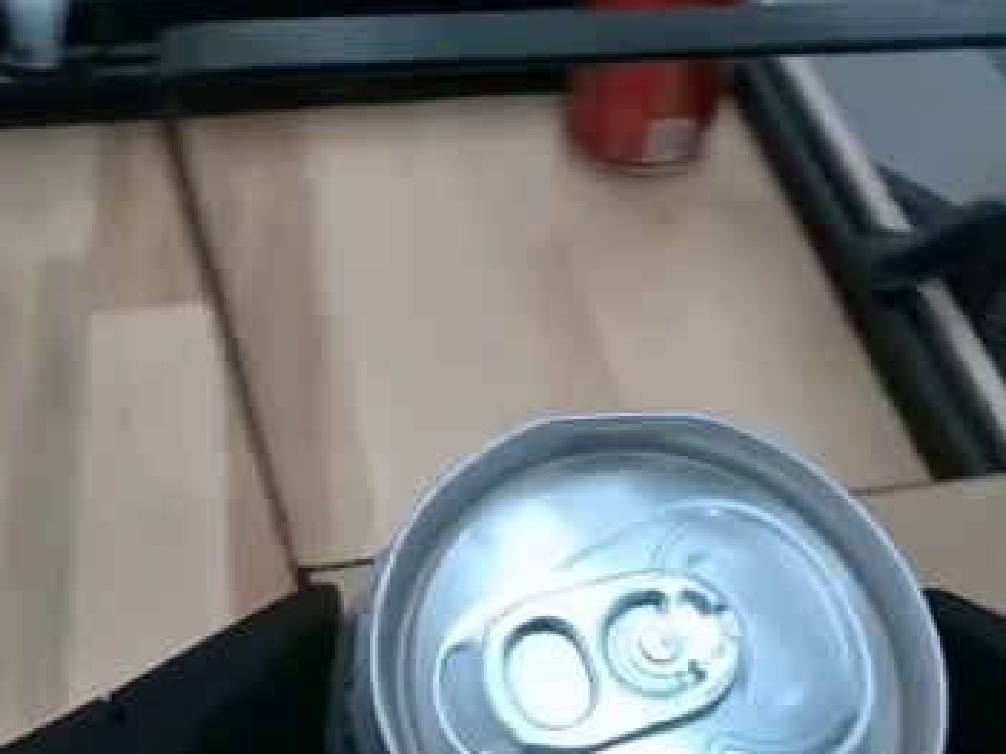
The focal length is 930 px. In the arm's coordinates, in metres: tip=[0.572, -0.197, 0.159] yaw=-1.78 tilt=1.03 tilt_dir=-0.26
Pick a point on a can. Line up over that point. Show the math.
Can: pixel (634, 686)
Where the gripper would land: (627, 628)
Offset right in the picture ≈ -0.003 m
Offset up in the picture ≈ -0.015 m
Picture right, in the arm's axes = (cos(yaw), sin(yaw)) = (cos(-1.78), sin(-1.78)) = (-0.208, -0.978)
Picture up, in the arm's axes = (-sin(yaw), cos(yaw)) = (0.978, -0.208)
Move = offset right * picture right + offset up * picture up = -0.003 * (-0.208, -0.978) + (-0.015) * (0.978, -0.208) = (-0.014, 0.006) m
Goal = tip + move = (0.572, -0.197) + (-0.014, 0.006) = (0.558, -0.191) m
Distance to move = sqrt((-0.014)^2 + 0.006^2) = 0.015 m
Already lined up (within 0.02 m)? 0.015 < 0.02, so yes
